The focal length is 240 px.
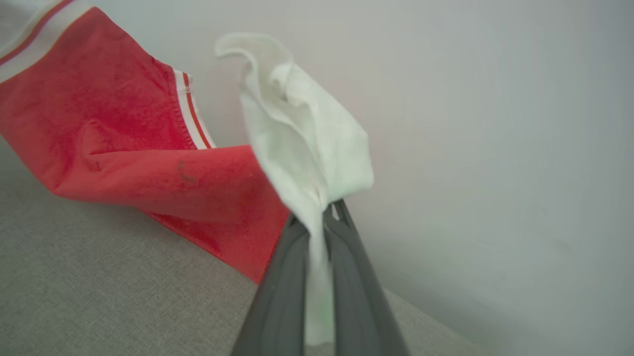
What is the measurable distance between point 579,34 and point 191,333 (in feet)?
1.32

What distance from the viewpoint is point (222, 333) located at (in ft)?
0.62

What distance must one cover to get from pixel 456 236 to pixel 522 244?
80 millimetres

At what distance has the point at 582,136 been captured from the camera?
0.741ft

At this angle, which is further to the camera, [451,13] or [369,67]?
[369,67]

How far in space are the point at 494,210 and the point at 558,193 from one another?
0.07 m

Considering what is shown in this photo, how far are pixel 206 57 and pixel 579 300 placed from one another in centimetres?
65.5

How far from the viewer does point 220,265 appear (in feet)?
0.75

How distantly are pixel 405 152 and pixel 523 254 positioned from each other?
22.2 centimetres

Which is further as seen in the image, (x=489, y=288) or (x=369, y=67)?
(x=489, y=288)

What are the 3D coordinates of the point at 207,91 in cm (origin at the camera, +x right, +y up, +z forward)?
(-17.7, 13.6, 38.8)

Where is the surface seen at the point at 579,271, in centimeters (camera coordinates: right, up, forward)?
(35.2, -12.9, 29.9)

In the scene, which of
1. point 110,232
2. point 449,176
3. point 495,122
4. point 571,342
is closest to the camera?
point 110,232

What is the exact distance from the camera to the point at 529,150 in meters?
0.25

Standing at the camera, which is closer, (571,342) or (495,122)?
(495,122)

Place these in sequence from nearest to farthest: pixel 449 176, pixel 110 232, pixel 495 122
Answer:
pixel 110 232 < pixel 495 122 < pixel 449 176

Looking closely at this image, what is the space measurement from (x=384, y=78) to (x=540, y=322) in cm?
47.0

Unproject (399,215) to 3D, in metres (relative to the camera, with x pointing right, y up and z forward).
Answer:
(0.129, -0.063, 0.372)

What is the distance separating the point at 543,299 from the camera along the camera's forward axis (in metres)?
0.35

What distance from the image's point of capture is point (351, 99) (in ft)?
0.99

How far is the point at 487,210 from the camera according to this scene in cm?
31.0

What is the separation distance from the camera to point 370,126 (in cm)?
31.1

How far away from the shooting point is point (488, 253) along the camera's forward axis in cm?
34.5
